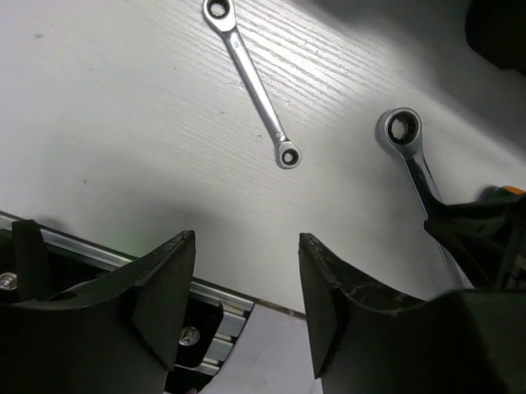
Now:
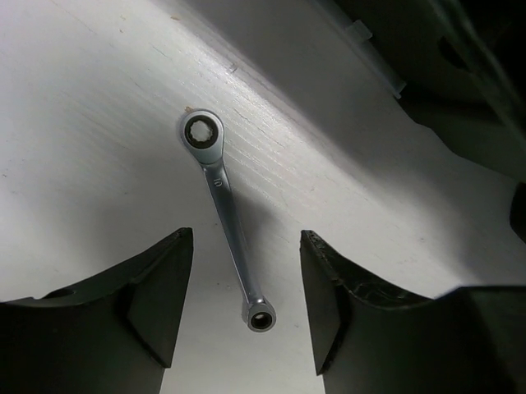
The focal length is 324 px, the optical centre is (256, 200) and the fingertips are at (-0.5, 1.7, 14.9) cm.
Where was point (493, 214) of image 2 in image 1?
[451, 34]
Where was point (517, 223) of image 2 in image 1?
[470, 34]
